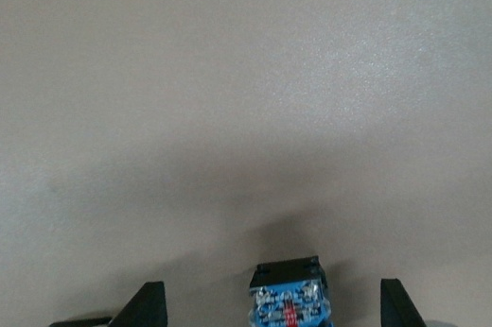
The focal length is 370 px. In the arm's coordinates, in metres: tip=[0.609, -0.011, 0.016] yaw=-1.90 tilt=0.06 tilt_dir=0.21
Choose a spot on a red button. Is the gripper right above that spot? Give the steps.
Red button: pixel (289, 317)
Going straight down, the gripper lands at: (273, 285)
Offset right in the picture ≈ 0.007 m
Offset up in the picture ≈ -0.014 m
Picture right, in the arm's axes = (cos(yaw), sin(yaw)) = (cos(-1.90), sin(-1.90)) = (-0.323, -0.946)
Picture up, in the arm's axes = (-sin(yaw), cos(yaw)) = (0.946, -0.323)
Move = offset right × picture right + offset up × picture up = 0.007 × (-0.323, -0.946) + (-0.014) × (0.946, -0.323) = (-0.016, -0.002) m
New position = tip + move = (0.609, -0.011) + (-0.016, -0.002) = (0.593, -0.013) m
Distance to move = √((-0.016)² + (-0.002)²) = 0.016 m
Lined up (within 0.02 m)? 0.016 < 0.02, so yes
